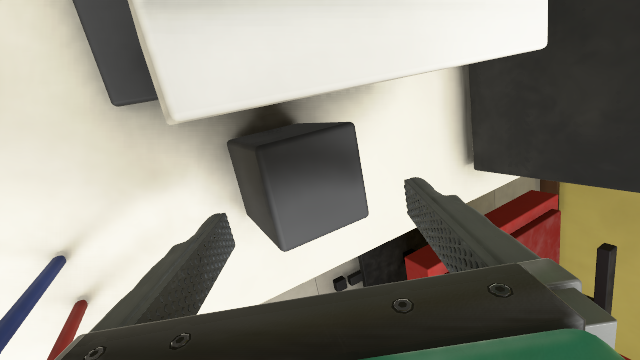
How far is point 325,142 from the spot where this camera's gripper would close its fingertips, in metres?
0.049

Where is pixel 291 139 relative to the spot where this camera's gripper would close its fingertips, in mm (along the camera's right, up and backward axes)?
(-16, 47, -5)

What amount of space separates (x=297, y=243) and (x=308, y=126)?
3.65 inches

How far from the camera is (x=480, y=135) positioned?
1.258ft

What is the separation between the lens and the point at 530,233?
3.077ft

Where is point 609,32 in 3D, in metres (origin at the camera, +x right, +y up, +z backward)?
(0.247, 0.126, -0.252)

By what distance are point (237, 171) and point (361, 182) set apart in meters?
0.109

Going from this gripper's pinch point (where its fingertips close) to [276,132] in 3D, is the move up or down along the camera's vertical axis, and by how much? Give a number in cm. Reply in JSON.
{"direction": "up", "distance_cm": 6.0}

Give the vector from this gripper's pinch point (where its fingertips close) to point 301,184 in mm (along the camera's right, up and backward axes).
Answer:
(-10, 18, -12)

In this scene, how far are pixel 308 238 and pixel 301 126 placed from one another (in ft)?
0.315

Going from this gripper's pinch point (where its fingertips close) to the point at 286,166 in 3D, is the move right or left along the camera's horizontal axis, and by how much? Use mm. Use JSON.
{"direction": "left", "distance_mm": 20}

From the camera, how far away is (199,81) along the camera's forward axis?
0.097m

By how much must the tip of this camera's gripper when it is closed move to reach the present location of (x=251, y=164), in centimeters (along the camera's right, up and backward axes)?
(-4.4, 3.1, -1.5)

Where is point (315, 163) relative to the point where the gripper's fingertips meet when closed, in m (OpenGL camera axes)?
(-0.001, 0.032, -0.014)

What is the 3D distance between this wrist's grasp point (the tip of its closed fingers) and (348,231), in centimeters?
16.9

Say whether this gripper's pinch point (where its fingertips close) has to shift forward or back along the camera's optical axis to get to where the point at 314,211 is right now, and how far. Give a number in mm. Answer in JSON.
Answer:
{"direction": "forward", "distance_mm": 20}

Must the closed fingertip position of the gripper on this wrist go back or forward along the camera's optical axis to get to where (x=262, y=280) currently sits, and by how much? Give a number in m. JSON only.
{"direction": "forward", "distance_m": 0.120}

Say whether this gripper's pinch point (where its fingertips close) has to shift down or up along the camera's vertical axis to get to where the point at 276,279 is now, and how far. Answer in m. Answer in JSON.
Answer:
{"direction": "down", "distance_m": 0.084}

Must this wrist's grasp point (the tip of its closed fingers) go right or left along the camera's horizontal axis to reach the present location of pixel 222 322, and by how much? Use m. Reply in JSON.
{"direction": "left", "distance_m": 0.021}

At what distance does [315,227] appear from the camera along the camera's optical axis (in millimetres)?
207
